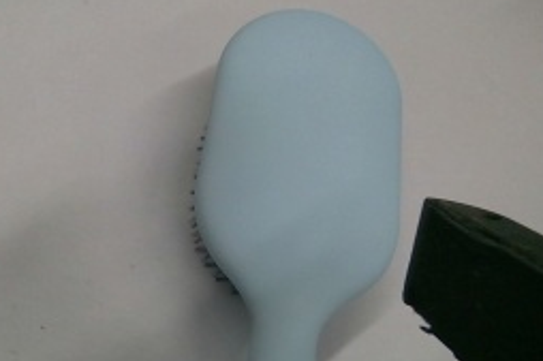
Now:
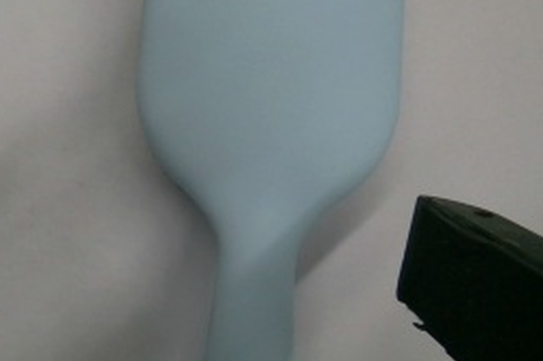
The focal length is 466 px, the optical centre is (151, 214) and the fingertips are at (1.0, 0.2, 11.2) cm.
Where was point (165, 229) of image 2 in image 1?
[202, 315]
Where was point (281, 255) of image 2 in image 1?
[307, 335]
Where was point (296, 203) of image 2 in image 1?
[319, 294]
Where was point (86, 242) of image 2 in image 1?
[132, 315]
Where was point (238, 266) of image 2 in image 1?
[270, 340]
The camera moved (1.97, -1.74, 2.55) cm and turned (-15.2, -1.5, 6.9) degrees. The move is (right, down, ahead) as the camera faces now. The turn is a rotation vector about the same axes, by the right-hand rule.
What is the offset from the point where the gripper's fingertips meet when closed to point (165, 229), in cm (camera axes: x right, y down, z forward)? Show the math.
Match in image 1: (202, 315)
Lens distortion: small
With the camera's turn undone = (202, 315) rotated by (15.2, 1.5, -6.9) degrees = (217, 183)
Shift in x = 217 - 165 = 52 px
Pixels from centre = 217 - 151 = 66 px
Depth = (focal length × move right - pixels from centre × move ahead) / shift = (466 × 1.97 - 66 × 2.55) / 52 = (918.02 - 168.3) / 52 = 749.72 / 52 = 14.4 cm
Right of the camera = (x - centre x) × depth / focal length = (165 - 151) × 14.4 / 466 = 0.4 cm
Down from the camera = (y - centre y) × depth / focal length = (229 - 214) × 14.4 / 466 = 0.5 cm
Offset = (right, down, depth) - fingertips = (0.4, 0.5, 14.4) - (1.0, 0.2, 11.2) = (-0.6, 0.3, 3.2) cm
Between the fingers? no
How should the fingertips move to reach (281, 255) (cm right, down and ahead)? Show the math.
Match in image 1: (307, 335)
Lens distortion: small
With the camera's turn undone = (307, 335) rotated by (15.2, 1.5, -6.9) degrees = (322, 190)
Shift in y = 190 - 255 = -65 px
Pixels from centre = 190 - 214 = -24 px
Depth = (focal length × move down - pixels from centre × move ahead) / shift = (466 × (-1.74) - (-24) × 2.55) / (-65) = (-810.84 - (-61.2)) / (-65) = -749.64 / (-65) = 11.5 cm
Right of the camera = (x - centre x) × depth / focal length = (281 - 151) × 11.5 / 466 = 3.2 cm
Down from the camera = (y - centre y) × depth / focal length = (255 - 214) × 11.5 / 466 = 1.0 cm
Offset = (right, down, depth) - fingertips = (3.2, 1.0, 11.5) - (1.0, 0.2, 11.2) = (2.2, 0.8, 0.3) cm
Between the fingers? maybe
